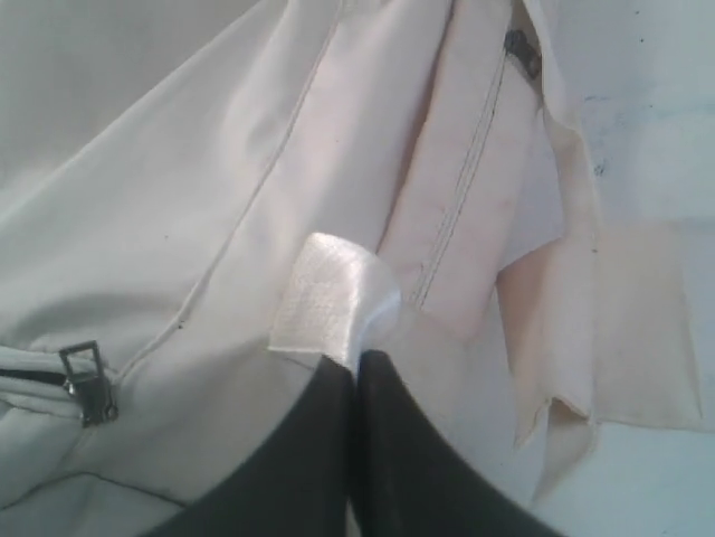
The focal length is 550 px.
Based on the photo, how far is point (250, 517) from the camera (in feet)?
0.198

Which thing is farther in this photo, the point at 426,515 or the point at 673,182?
the point at 673,182

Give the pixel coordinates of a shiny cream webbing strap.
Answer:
[336,293]

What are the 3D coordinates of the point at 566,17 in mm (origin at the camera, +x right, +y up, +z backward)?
(146, 160, -385)

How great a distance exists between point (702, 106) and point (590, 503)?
24.0cm

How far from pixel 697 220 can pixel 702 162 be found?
3.6cm

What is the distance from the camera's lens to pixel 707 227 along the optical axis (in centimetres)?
30.8

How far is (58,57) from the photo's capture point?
1.015ft

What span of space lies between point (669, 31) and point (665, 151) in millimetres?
94

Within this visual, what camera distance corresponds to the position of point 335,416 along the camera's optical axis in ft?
0.287

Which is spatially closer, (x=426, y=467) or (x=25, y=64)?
(x=426, y=467)

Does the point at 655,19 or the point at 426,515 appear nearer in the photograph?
the point at 426,515

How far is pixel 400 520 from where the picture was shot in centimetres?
6.1

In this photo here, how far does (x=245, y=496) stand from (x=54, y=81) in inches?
12.26

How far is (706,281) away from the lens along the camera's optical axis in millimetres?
298

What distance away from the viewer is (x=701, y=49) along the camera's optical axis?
0.350 metres

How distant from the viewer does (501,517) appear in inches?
2.48

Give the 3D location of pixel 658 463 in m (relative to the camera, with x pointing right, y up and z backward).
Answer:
(0.152, -0.108, -0.280)
